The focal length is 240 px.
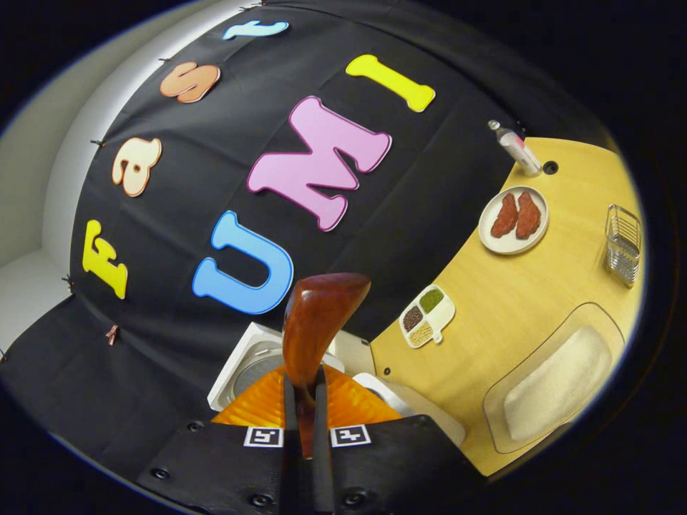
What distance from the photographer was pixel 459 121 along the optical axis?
560mm

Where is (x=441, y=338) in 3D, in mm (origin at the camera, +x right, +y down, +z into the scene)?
(244, 214, 485)

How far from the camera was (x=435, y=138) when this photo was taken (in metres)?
0.578

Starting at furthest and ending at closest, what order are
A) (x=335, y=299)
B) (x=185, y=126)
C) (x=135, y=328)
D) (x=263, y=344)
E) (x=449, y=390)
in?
1. (x=135, y=328)
2. (x=185, y=126)
3. (x=449, y=390)
4. (x=263, y=344)
5. (x=335, y=299)

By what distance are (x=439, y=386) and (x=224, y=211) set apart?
75.8 cm

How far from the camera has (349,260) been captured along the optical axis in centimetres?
68.4

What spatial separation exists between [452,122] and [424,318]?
690 millimetres

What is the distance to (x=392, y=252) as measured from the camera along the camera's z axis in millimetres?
689

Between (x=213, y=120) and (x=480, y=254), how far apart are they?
859 millimetres

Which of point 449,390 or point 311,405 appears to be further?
point 449,390

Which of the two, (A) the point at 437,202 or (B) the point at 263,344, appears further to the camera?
(A) the point at 437,202

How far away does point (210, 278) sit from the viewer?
645mm

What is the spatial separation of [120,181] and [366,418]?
3.195 feet

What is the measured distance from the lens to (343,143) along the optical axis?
1.849ft

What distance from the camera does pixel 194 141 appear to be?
1.633ft

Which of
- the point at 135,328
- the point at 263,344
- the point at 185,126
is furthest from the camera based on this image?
the point at 135,328

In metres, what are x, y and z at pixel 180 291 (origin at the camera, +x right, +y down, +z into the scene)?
(-0.542, 0.130, 0.625)

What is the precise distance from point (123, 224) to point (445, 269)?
3.591ft

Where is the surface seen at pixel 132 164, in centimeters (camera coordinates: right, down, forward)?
(-69.8, -38.6, 47.1)

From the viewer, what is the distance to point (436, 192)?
63.9 centimetres

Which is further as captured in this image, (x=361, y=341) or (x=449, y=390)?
(x=361, y=341)

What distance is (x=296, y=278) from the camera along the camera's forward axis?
2.248 feet

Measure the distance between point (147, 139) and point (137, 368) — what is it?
3.363 ft
